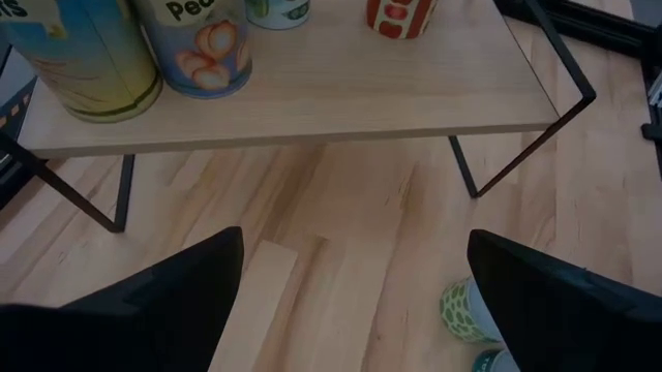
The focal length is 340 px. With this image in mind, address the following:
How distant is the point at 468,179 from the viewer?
1.374 feet

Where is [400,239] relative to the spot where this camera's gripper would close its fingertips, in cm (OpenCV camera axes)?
(6.5, 3.7, 26.4)

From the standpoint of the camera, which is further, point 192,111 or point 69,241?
point 69,241

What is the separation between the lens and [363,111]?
10.22 inches

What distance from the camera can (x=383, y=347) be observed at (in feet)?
1.047

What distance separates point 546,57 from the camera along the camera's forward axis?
55.1 centimetres

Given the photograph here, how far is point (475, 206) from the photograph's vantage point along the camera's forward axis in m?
0.405

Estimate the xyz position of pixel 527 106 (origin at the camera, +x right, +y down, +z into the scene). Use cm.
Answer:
(16.6, -7.0, 28.4)

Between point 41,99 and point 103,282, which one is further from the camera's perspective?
point 103,282

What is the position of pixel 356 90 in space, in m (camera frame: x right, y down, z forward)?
(0.019, -0.079, 0.269)

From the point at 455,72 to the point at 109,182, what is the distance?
370mm

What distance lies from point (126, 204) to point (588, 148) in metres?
0.600

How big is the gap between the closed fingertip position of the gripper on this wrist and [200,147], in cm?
17.0

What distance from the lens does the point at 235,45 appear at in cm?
22.3

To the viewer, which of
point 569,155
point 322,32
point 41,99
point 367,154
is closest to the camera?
point 41,99

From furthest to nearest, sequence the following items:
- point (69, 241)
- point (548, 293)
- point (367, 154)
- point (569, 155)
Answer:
point (569, 155), point (367, 154), point (69, 241), point (548, 293)

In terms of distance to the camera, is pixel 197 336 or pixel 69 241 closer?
pixel 197 336

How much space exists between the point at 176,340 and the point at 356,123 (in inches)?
8.22

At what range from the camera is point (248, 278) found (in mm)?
333

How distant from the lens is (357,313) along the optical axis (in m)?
0.331

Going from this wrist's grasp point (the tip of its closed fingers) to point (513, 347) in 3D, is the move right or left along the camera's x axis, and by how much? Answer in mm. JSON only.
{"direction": "right", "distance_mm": 37}

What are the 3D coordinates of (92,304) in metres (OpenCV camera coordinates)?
(-0.041, 0.020, 0.057)

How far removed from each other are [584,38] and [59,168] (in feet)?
2.649

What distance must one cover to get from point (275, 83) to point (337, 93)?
0.162 feet

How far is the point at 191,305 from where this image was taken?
72 millimetres

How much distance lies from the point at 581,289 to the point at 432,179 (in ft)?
1.173

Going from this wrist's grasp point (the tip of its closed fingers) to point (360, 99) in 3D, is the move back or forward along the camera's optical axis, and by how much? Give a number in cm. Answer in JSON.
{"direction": "forward", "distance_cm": 15.5}
